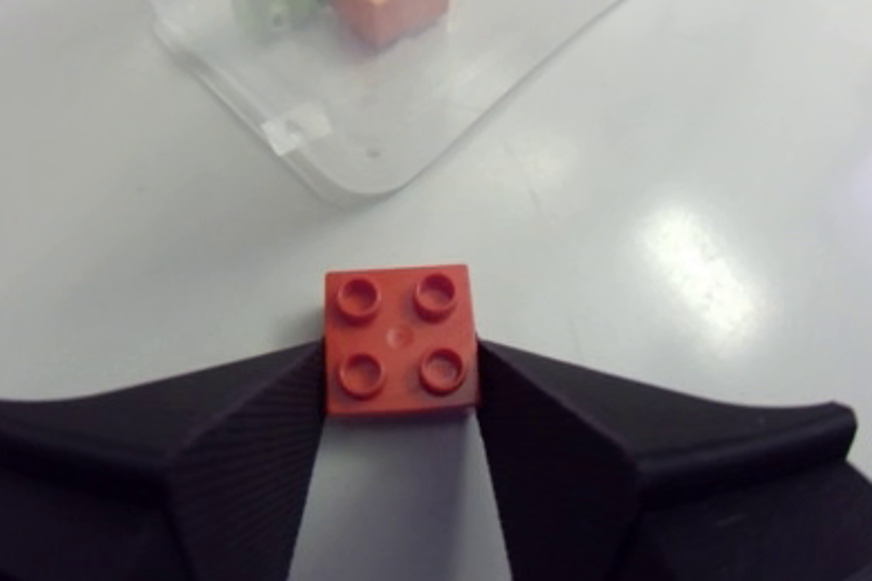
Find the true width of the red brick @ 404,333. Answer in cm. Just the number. 3.1
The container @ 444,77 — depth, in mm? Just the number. 162
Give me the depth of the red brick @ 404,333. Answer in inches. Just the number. 3.9
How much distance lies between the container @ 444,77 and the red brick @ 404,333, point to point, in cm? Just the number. 9.5
